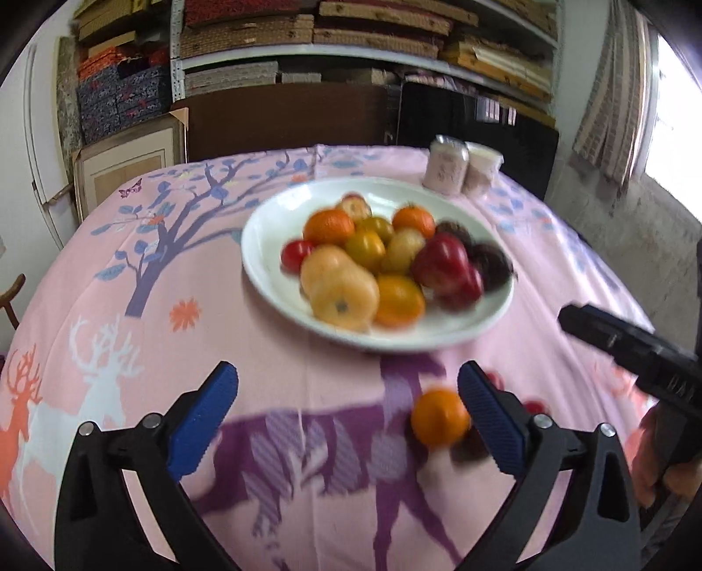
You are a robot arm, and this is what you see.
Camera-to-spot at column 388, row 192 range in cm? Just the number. 33.3
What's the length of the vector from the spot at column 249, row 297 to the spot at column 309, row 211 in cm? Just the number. 13.2
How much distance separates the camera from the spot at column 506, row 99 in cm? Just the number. 89.0
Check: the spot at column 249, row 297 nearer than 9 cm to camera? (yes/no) no
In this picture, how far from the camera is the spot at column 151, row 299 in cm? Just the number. 20.5
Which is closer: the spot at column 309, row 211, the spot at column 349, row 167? spot at column 309, row 211
